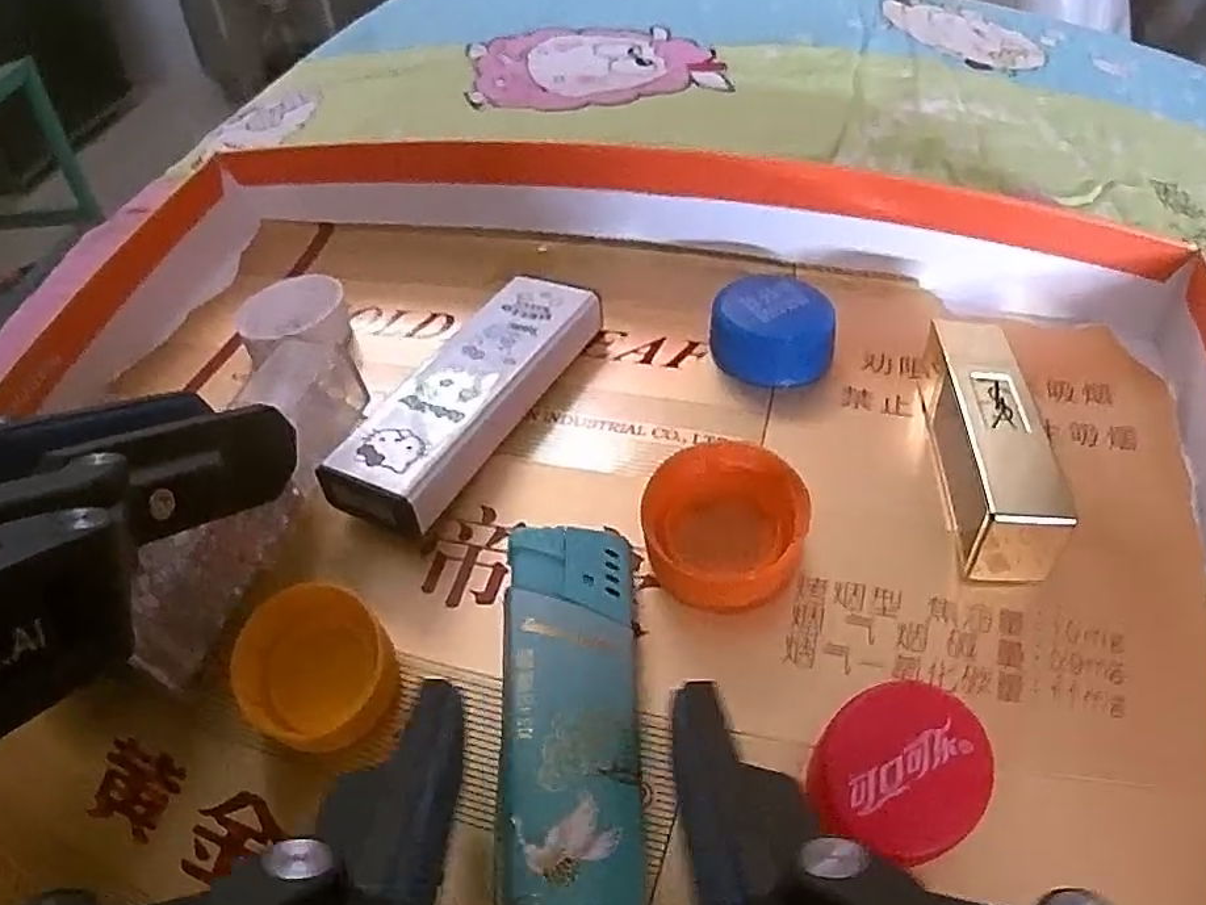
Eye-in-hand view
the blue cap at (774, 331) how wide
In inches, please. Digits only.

1.2

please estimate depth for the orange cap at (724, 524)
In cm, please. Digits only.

14.9

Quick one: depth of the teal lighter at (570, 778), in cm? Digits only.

11.7

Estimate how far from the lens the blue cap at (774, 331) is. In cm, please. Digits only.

17.4

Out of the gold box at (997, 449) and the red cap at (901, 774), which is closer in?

red cap

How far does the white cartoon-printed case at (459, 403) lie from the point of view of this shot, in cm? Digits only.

16.5

